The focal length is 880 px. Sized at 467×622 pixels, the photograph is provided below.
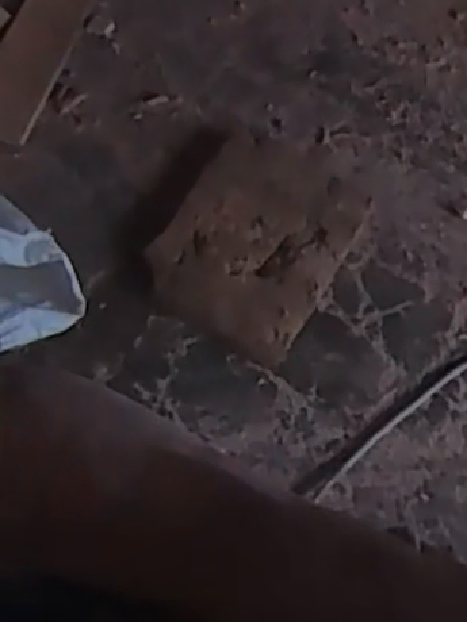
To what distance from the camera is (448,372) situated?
0.833 meters

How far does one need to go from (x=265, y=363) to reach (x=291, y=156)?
0.244 metres

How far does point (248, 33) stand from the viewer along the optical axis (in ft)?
3.429

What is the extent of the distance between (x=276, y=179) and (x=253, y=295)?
0.460 feet

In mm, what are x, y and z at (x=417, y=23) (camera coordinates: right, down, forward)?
(231, -360, 1072)

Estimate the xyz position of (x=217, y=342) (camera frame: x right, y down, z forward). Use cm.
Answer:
(-1.5, 2.9, 82.5)

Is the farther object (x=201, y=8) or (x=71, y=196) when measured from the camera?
(x=201, y=8)

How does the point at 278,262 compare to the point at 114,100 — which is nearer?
the point at 278,262

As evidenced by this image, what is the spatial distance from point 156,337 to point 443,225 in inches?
12.87

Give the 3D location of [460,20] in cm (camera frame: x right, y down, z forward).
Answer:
(28.6, -36.4, 107.5)

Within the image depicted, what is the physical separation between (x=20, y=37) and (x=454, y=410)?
0.625m

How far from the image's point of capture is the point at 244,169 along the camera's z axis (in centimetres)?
89.9

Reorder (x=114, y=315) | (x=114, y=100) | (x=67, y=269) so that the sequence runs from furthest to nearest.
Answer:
1. (x=114, y=100)
2. (x=114, y=315)
3. (x=67, y=269)

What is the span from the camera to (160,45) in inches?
40.64

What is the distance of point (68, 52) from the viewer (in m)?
0.985

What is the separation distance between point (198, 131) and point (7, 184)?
212 mm

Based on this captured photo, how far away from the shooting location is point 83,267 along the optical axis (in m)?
0.846

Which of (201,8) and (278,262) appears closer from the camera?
(278,262)

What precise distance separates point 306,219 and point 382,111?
20.3 centimetres

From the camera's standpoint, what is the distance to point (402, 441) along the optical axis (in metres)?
0.794

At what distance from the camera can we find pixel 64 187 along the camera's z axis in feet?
2.903

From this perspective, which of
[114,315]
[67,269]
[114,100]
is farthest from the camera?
[114,100]

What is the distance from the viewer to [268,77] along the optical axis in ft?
3.252
